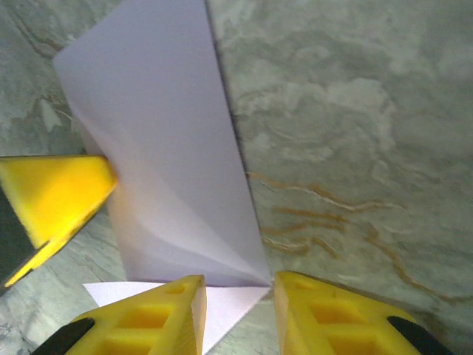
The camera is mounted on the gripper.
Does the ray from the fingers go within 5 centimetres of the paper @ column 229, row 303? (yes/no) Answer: yes
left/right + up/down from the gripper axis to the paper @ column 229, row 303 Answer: 0.4 centimetres left, 2.4 centimetres down
